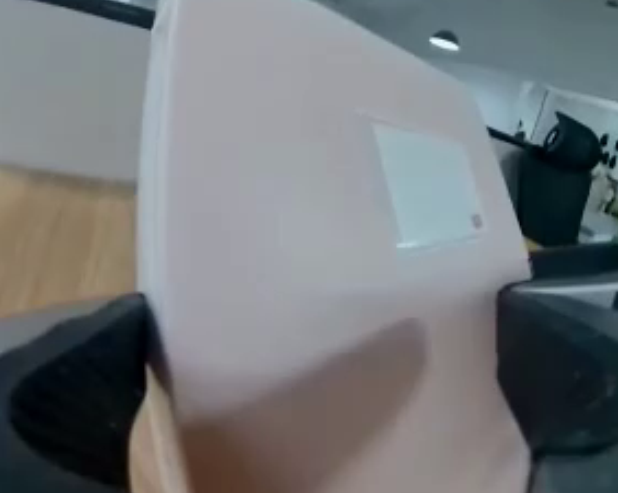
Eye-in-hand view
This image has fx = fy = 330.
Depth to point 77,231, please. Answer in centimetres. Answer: Approximately 33.9 centimetres
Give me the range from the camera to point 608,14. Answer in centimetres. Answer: Approximately 272.3 centimetres
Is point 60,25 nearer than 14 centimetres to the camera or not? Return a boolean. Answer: False
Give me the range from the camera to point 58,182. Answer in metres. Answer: Approximately 0.392 metres
